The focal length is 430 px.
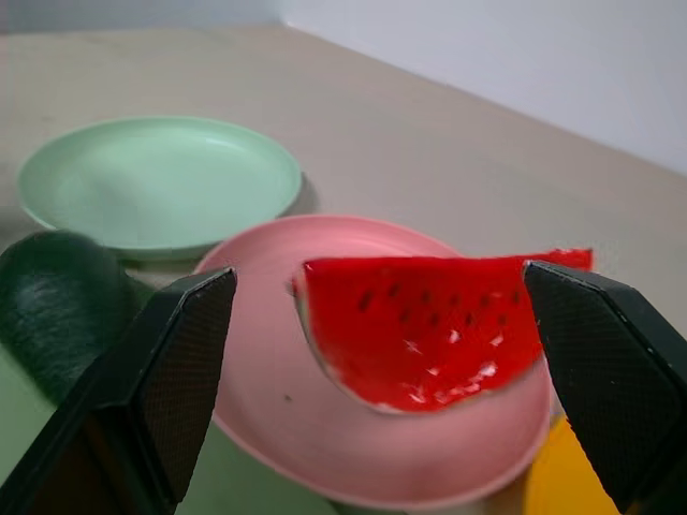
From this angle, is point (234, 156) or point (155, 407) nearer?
point (155, 407)

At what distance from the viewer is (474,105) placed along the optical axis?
0.64 meters

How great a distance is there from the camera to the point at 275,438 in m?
0.18

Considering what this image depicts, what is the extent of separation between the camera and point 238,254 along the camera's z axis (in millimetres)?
256

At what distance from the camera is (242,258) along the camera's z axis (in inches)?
10.18

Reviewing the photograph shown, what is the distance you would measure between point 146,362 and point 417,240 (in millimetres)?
244

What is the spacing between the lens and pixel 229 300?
9.6cm

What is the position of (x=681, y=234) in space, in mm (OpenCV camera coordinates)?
(335, -22, 408)

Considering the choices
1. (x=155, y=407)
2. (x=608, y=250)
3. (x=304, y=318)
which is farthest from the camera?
(x=608, y=250)

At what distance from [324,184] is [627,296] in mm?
320

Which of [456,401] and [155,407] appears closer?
[155,407]

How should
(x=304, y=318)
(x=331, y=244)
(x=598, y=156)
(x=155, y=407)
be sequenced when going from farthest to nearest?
(x=598, y=156) → (x=331, y=244) → (x=304, y=318) → (x=155, y=407)

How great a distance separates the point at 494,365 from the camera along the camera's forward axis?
22.3 cm

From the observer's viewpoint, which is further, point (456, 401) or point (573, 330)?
point (456, 401)

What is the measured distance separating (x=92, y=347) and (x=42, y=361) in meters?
0.02

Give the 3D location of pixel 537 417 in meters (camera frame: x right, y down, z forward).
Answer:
(0.096, 0.078, 0.202)

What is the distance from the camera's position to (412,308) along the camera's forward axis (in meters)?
0.19

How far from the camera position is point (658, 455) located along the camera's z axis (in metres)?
0.06

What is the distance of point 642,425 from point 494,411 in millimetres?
158

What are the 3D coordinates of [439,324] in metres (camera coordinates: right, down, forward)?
(0.048, 0.032, 0.201)

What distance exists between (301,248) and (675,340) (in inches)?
9.23

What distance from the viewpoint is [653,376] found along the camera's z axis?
0.201 feet

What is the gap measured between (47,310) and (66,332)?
0.01 m
